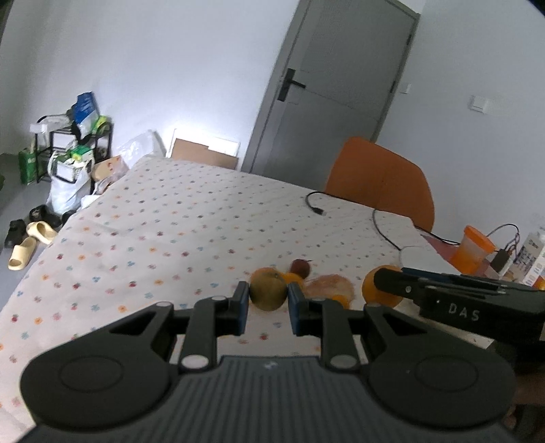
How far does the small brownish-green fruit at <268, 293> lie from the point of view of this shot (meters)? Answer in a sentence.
In camera coordinates, the small brownish-green fruit at <268, 293> has a depth of 0.144 meters.
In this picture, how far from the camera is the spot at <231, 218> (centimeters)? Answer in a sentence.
The camera is separated from the spot at <231, 218> by 37.0 centimeters.
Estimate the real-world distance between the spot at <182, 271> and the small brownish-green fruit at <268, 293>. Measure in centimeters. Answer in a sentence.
As the crow flies, the spot at <182, 271> to the small brownish-green fruit at <268, 293> is 13.7 centimeters.
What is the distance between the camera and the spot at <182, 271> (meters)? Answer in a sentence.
Looking through the camera, the spot at <182, 271> is about 0.247 meters away.
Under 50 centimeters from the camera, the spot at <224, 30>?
No.
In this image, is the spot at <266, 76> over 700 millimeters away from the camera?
Yes.
